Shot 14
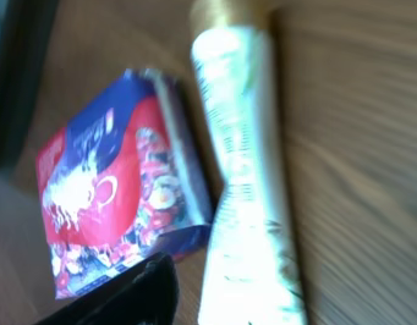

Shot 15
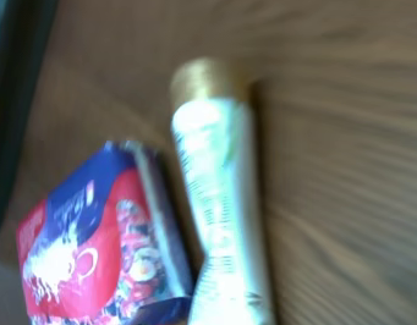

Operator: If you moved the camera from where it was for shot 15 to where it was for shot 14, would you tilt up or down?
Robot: down
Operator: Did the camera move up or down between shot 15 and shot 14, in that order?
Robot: down
